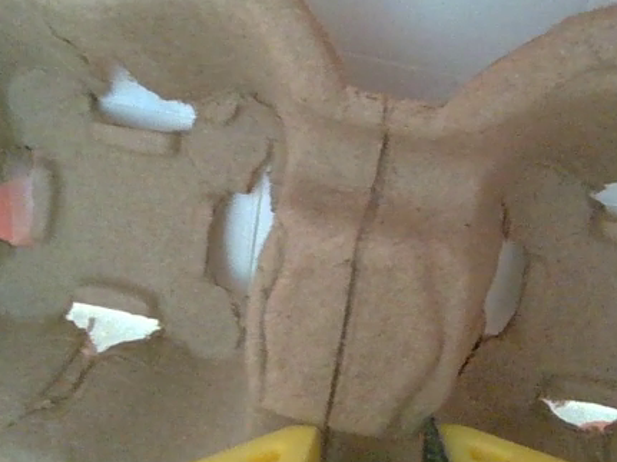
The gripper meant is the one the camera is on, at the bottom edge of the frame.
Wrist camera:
The gripper's remaining advance to be level with the brown moulded-pulp cup carrier at <143, 219> is 4 centimeters.
Lining up the fingers on the brown moulded-pulp cup carrier at <143, 219> means moving them 5 centimeters to the left and 2 centimeters up.
